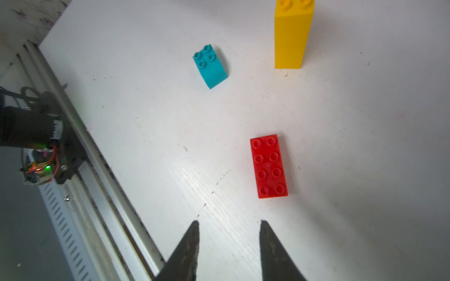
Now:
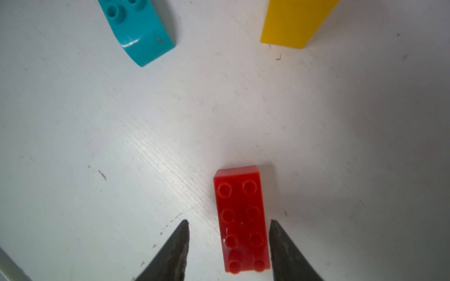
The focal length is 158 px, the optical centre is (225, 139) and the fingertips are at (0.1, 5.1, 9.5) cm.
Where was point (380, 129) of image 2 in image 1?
[359, 108]
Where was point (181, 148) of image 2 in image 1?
[231, 130]
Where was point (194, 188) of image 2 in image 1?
[238, 153]
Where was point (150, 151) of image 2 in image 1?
[212, 133]
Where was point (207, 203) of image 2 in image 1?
[245, 163]
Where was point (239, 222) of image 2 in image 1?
[266, 162]
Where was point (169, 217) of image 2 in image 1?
[222, 173]
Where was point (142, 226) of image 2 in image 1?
[206, 179]
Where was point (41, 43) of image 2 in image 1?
[162, 84]
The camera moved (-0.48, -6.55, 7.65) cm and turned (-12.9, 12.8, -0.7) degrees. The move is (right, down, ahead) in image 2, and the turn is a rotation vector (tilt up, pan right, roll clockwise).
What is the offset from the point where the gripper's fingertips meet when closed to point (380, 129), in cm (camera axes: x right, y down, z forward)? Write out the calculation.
Same point in image 1: (359, 108)
Lens distortion: small
Corrected for the turn = (359, 108) rotated by (12.9, -12.8, 0.7) degrees = (314, 78)
Disparity in x = 314 − 380 = -66 px
Pixels from centre = 314 − 225 = 89 px
Depth = (focal length × move right − pixels from centre × move ahead) / disparity = (158 × (-0.48) − 89 × 7.65) / (-66) = (-75.84 − 680.85) / (-66) = -756.69 / (-66) = 11.5 cm
Right of the camera = (x − centre x) × depth / focal length = (380 − 225) × 11.5 / 158 = 11.3 cm
Down from the camera = (y − centre y) × depth / focal length = (129 − 139) × 11.5 / 158 = -0.7 cm
Offset = (right, down, depth) − fingertips = (11.3, -0.7, 11.5) − (0.1, 5.1, 9.5) = (11.2, -5.8, 2.0) cm
Between the fingers? no
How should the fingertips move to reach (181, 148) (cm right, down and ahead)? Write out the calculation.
Same point in image 1: (231, 130)
Lens distortion: small
Corrected for the turn = (231, 130) rotated by (12.9, -12.8, 0.7) degrees = (195, 92)
Disparity in y = 92 − 148 = -56 px
Pixels from centre = 92 − 139 = -47 px
Depth = (focal length × move down − pixels from centre × move ahead) / disparity = (158 × (-6.55) − (-47) × 7.65) / (-56) = (-1034.9 − (-359.55)) / (-56) = -675.35 / (-56) = 12.1 cm
Right of the camera = (x − centre x) × depth / focal length = (181 − 225) × 12.1 / 158 = -3.4 cm
Down from the camera = (y − centre y) × depth / focal length = (148 − 139) × 12.1 / 158 = 0.7 cm
Offset = (right, down, depth) − fingertips = (-3.4, 0.7, 12.1) − (0.1, 5.1, 9.5) = (-3.5, -4.4, 2.6) cm
Between the fingers? no
